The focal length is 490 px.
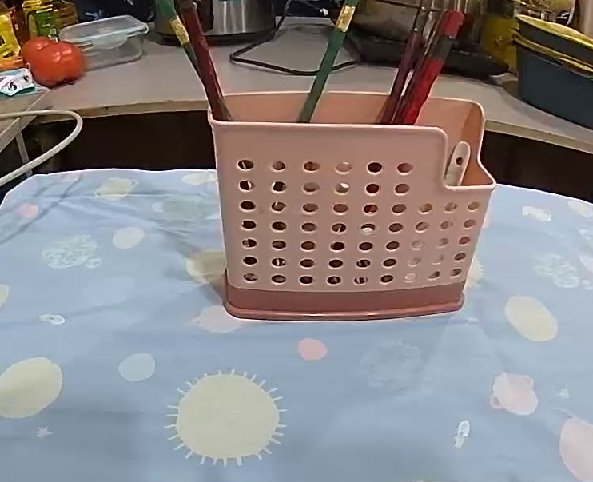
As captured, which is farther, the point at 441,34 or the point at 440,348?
the point at 440,348

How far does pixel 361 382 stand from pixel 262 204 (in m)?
0.13

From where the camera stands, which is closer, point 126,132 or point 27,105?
point 27,105

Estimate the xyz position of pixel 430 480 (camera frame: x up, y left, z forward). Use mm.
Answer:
(-129, -82, 250)

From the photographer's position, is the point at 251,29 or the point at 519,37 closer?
the point at 519,37

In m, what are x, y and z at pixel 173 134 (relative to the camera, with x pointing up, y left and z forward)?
(0.166, 0.178, 0.723)

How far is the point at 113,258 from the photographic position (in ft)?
1.31

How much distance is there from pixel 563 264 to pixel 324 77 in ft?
0.96

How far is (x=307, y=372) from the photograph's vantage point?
0.31 m

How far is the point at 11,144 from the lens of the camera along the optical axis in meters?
0.60

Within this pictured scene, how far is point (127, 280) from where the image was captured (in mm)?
378

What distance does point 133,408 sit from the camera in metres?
0.28

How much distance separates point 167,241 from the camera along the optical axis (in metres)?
0.42

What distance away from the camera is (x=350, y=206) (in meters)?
0.30

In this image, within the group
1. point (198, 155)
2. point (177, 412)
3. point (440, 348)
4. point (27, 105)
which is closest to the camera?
point (177, 412)

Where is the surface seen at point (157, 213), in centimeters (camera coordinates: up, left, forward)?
(2.8, 13.0, 45.8)

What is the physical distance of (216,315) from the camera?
35.0 cm

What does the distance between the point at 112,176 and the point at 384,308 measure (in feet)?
1.08

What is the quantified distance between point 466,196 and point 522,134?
0.45 m

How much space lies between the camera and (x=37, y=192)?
1.585 feet

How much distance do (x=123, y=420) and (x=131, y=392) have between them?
0.071 feet

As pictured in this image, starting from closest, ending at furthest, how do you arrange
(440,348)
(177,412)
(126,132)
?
(177,412) < (440,348) < (126,132)

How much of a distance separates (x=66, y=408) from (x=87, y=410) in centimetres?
1.4
